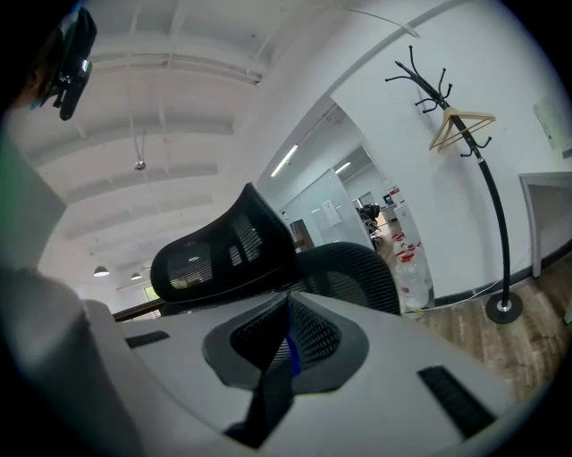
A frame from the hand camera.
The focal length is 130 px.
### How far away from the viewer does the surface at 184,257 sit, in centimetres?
25.6

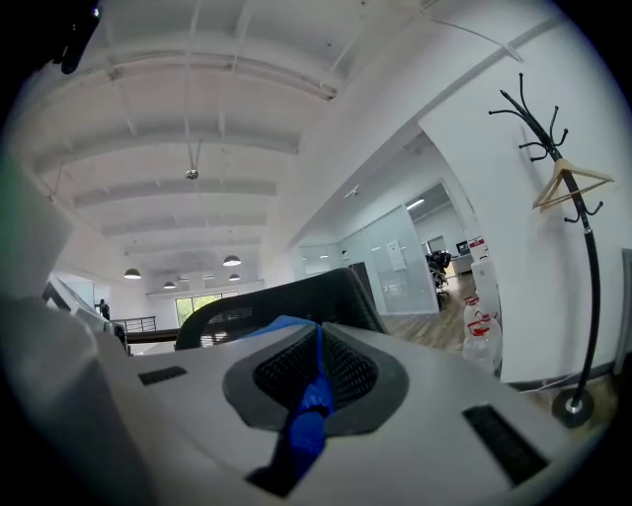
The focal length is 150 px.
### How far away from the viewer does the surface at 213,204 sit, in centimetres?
319.5

